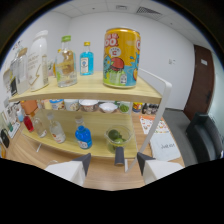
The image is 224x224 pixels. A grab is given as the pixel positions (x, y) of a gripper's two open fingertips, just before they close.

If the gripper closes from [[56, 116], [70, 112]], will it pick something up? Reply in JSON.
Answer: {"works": false, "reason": "misses"}

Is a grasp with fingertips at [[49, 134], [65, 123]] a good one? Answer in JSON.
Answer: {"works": false, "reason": "misses"}

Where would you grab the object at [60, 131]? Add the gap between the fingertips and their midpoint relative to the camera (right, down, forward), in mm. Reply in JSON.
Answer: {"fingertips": [[47, 126], [59, 121]], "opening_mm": 38, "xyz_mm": [-155, 30, 192]}

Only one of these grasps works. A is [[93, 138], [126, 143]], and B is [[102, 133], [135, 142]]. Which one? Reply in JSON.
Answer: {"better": "B", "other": "finger_hits_object"}

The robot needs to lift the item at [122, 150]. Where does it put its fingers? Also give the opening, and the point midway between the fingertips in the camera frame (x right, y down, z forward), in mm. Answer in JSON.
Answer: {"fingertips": [[100, 141], [134, 142]], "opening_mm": 85, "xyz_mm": [14, 73, 206]}

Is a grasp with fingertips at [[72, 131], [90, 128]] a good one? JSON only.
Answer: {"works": true}

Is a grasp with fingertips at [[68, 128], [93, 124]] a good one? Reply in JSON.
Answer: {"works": true}

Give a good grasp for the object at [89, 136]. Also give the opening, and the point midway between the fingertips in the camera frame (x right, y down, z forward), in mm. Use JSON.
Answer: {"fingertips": [[71, 134], [90, 121]], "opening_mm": 59, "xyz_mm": [-70, 35, 192]}

